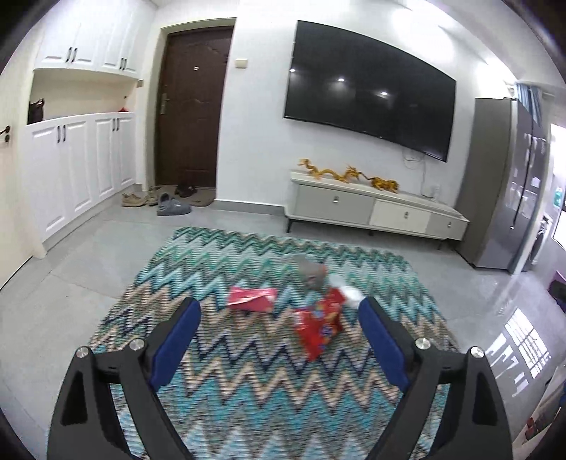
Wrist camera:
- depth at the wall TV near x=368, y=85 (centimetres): 128
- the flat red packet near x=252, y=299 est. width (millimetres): 35
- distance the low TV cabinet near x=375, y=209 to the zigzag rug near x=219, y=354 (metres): 1.58
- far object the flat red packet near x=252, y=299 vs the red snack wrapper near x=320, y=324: flat red packet
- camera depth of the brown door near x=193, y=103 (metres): 1.90
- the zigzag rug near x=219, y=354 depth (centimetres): 24
